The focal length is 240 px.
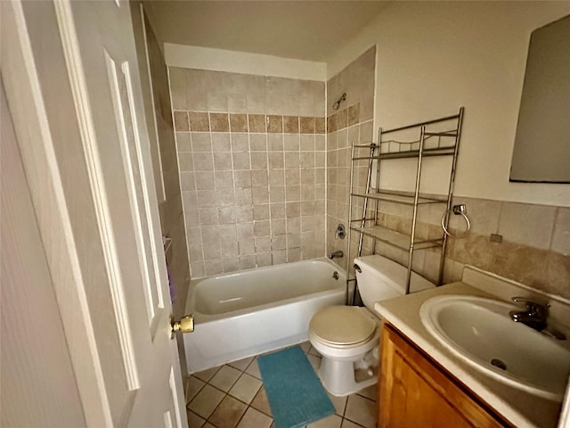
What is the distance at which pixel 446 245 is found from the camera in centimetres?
125

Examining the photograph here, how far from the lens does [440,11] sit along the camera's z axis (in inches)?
46.9

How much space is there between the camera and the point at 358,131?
1.91m

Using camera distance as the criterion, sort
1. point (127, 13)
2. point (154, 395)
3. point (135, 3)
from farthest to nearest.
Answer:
point (135, 3) > point (127, 13) > point (154, 395)

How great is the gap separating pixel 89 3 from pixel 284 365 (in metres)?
1.98

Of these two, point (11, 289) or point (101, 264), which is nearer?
point (11, 289)

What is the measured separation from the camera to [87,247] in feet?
1.06

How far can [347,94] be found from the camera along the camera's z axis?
2.02 metres

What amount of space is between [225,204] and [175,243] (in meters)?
0.71

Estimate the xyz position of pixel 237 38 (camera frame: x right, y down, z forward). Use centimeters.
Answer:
(-37, -136, 187)

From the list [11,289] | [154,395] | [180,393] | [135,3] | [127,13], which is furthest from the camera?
[135,3]

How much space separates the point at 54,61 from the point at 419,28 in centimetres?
167

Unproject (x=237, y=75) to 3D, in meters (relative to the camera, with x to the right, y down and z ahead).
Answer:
(-0.42, -1.22, 2.11)

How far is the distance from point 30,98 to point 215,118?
204 centimetres

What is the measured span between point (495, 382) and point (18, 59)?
1.08m

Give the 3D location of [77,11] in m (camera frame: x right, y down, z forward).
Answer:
(-0.30, -0.29, 0.34)

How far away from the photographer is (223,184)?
87.7 inches

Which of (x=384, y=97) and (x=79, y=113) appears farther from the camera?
(x=384, y=97)

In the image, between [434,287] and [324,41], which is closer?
[434,287]

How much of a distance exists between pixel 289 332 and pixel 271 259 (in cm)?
81

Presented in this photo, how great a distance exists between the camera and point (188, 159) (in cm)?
210

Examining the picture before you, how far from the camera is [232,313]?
173 centimetres

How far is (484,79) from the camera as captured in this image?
1.03 meters
